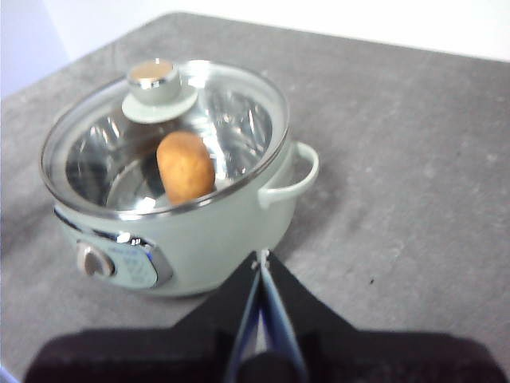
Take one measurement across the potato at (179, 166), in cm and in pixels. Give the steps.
True size ≈ 5.1 cm
Opposite edges: (160, 173), (209, 156)
Size in the image = sqrt((209 - 160)^2 + (173 - 156)^2) = 52 px
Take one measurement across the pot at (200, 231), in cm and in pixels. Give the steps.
True size ≈ 22.4 cm
Opposite edges: (70, 239), (287, 112)
Size in the image = sqrt((287 - 70)^2 + (239 - 112)^2) = 251 px
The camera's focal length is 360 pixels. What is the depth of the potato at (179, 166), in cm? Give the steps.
Distance from the camera = focal length * true size / size in the image = 360 * 5.1 / 52 = 35.3 cm
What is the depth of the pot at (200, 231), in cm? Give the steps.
Distance from the camera = focal length * true size / size in the image = 360 * 22.4 / 251 = 32.1 cm
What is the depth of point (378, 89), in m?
0.61
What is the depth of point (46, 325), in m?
0.37
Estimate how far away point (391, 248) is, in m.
0.39
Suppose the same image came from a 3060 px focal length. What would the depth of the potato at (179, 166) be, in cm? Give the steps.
Distance from the camera = focal length * true size / size in the image = 3060 * 5.1 / 52 = 300.1 cm
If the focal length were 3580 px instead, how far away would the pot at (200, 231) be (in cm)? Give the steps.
Distance from the camera = focal length * true size / size in the image = 3580 * 22.4 / 251 = 319.5 cm
